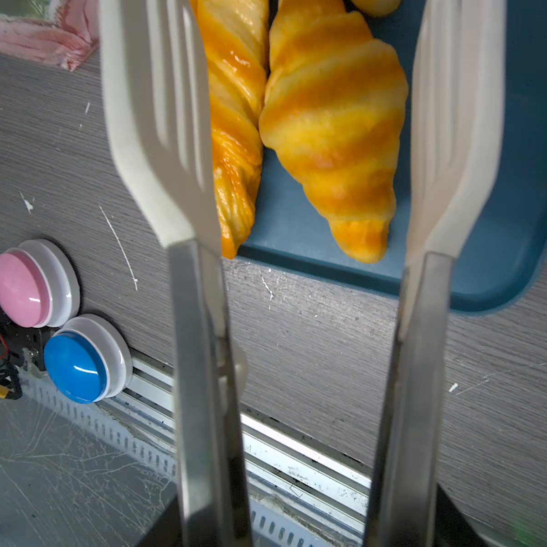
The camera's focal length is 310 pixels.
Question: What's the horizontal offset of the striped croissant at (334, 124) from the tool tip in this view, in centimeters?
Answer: Right: 1.3 cm.

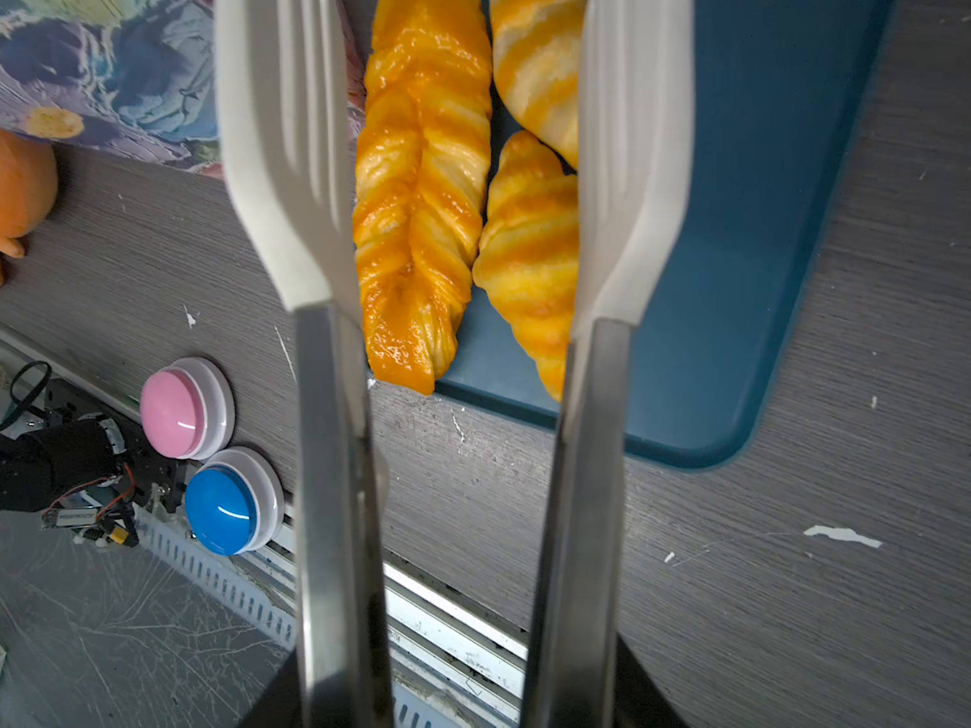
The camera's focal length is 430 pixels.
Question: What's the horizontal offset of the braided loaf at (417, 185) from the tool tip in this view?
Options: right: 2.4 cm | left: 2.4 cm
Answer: left: 2.4 cm

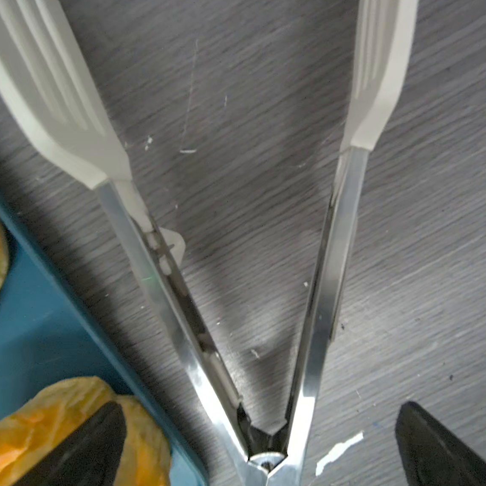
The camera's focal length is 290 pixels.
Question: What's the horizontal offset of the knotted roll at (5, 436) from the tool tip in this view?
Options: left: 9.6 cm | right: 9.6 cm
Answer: left: 9.6 cm

